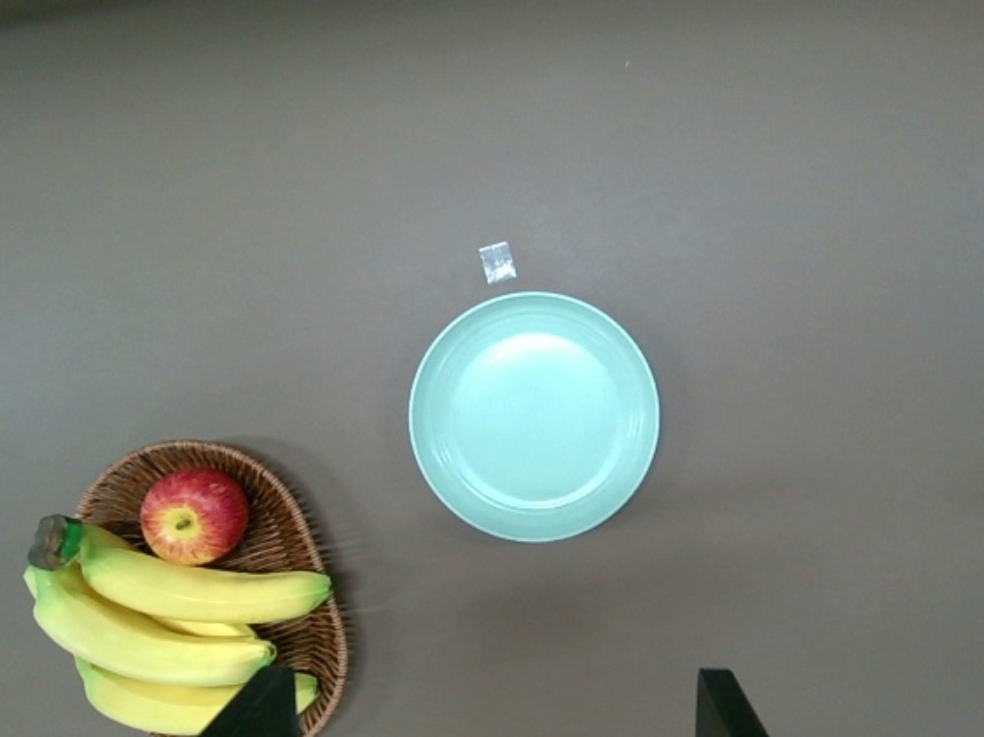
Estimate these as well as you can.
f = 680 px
[request] How much does the wrist need to advance for the fingertips to be even with the round pale mint-green plate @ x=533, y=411? Report lengths in centimeters. Number only.
[reply] 38.8
[request] Up or down relative to the camera picture to get the arm pointing at the round pale mint-green plate?
[reply] up
